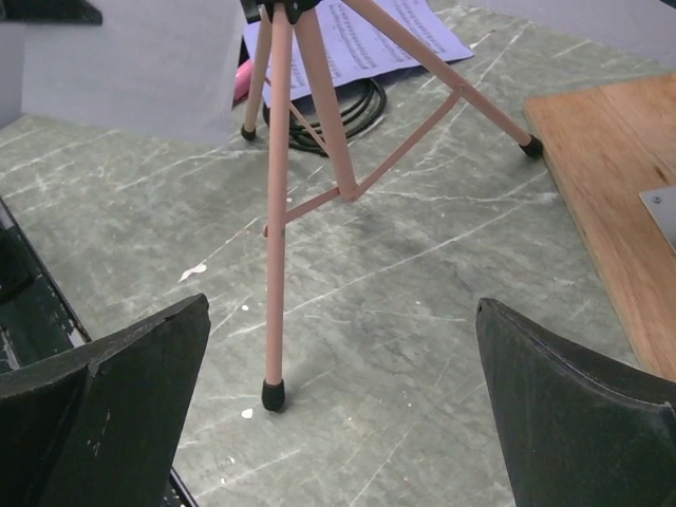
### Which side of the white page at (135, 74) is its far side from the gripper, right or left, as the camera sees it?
Left

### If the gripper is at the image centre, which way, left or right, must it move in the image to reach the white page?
Left

